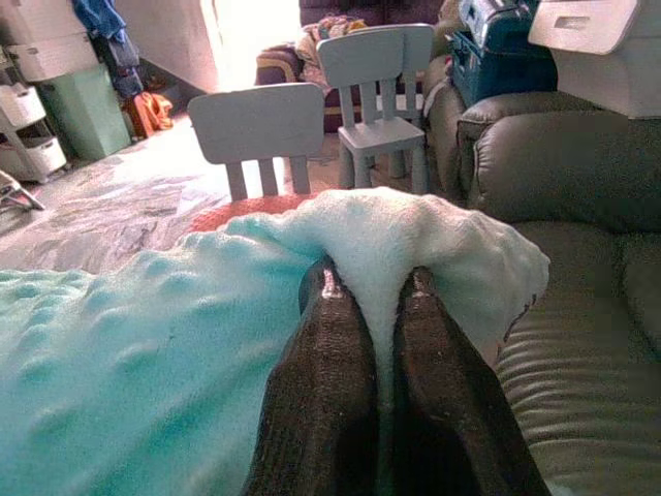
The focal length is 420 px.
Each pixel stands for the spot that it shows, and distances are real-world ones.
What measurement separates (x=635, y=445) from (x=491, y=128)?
657mm

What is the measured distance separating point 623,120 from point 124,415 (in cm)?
99.2

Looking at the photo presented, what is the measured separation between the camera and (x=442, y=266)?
0.098 metres

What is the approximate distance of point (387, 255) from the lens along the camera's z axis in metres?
0.084

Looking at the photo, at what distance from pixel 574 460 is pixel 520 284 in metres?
0.397

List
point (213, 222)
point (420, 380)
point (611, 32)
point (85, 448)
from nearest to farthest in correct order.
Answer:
point (420, 380), point (85, 448), point (611, 32), point (213, 222)

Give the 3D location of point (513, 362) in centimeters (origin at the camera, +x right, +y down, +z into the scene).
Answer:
(23.7, 15.8, 54.0)

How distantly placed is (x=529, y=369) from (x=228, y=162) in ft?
3.204

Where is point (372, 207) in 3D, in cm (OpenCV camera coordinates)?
(1.0, -0.8, 9.9)

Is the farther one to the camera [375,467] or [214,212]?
[214,212]

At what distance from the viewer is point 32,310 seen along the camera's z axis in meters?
0.130

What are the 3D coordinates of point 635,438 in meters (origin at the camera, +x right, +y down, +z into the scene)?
(0.313, 0.204, 0.429)

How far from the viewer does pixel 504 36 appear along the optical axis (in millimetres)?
1077

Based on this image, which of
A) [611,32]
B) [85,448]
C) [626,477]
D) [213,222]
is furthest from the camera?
[213,222]

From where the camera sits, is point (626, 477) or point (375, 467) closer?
point (375, 467)

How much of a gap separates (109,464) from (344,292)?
2.26 inches

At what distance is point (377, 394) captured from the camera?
0.212ft

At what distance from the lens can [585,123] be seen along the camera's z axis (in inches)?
32.65

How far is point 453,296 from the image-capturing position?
10.5 centimetres

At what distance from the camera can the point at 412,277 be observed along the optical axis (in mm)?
86

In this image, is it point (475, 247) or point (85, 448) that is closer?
point (85, 448)

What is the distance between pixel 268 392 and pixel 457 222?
69 millimetres

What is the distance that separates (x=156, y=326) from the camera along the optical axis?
105 millimetres
